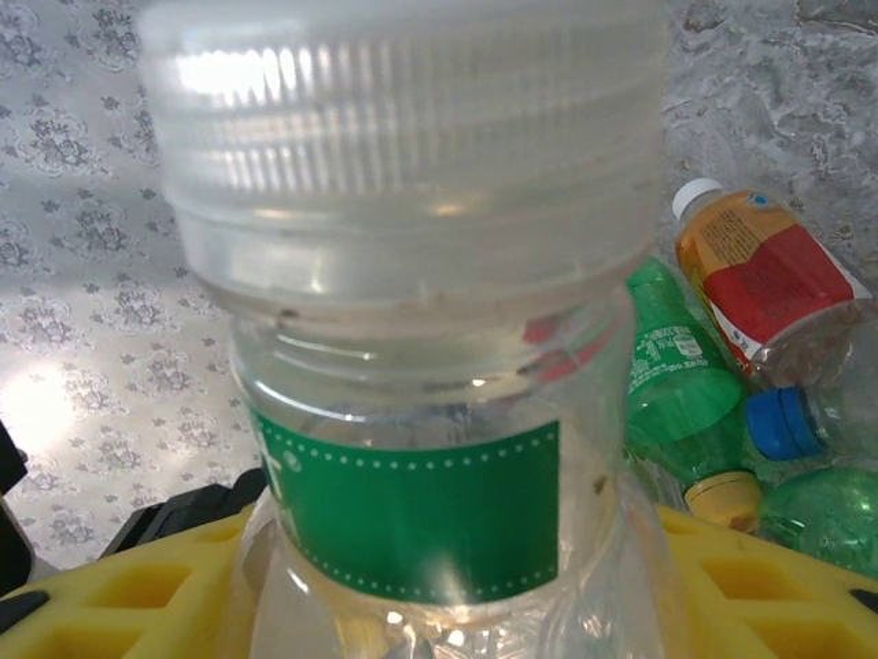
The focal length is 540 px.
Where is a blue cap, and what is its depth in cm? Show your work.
Position in the image: (778, 426)
Opposite edges: (769, 390), (792, 459)
Apparent size = √((792 − 769)² + (459 − 390)²) = 73 px
True size ≈ 2.9 cm
Distance = focal length × true size / apparent size = 540 × 2.9 / 73 = 21.5 cm
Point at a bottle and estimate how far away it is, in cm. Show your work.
Position in the image: (782, 302)
Opposite edges: (712, 319), (803, 228)
Apparent size = √((803 − 712)² + (319 − 228)²) = 129 px
True size ≈ 5.7 cm
Distance = focal length × true size / apparent size = 540 × 5.7 / 129 = 23.9 cm
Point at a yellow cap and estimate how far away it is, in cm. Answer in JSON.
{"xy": [723, 500], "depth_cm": 22.2}
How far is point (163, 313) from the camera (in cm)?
58.2
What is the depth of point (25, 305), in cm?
52.7
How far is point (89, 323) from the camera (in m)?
0.56
